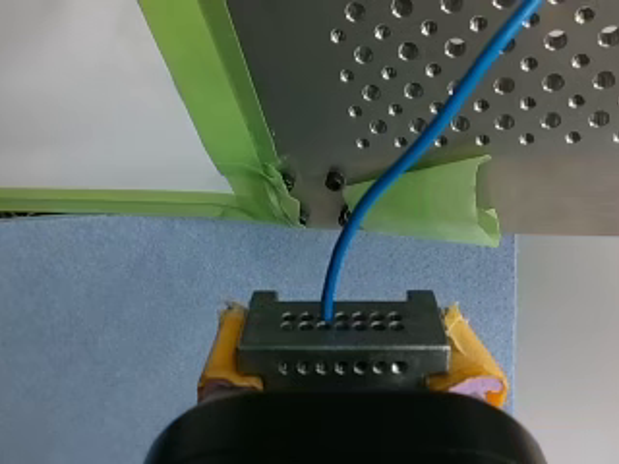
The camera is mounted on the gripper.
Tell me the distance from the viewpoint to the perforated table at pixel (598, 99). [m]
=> ~0.253 meters
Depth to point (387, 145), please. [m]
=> ~0.305 meters
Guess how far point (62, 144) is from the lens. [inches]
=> ~15.0 inches
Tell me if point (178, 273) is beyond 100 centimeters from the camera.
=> No
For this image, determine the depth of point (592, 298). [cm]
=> ~46.5 centimeters
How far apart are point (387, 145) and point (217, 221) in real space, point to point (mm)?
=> ~157 millimeters
